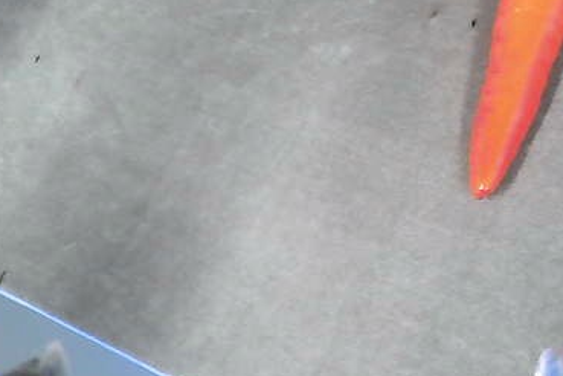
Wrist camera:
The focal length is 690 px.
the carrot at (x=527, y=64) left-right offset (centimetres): right by 11
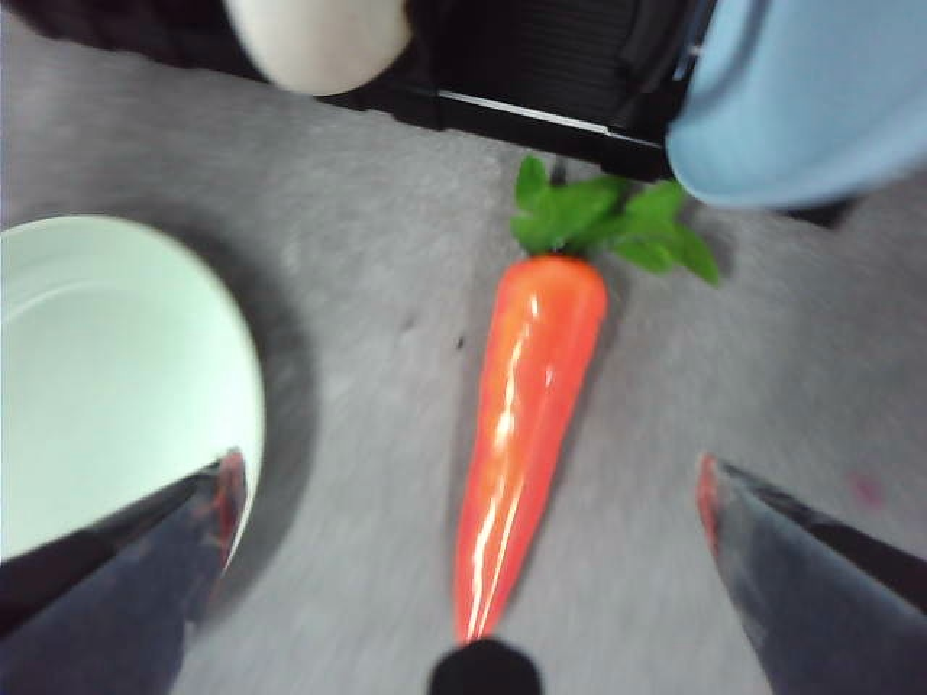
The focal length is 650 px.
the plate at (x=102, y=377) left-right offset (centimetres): left by 17
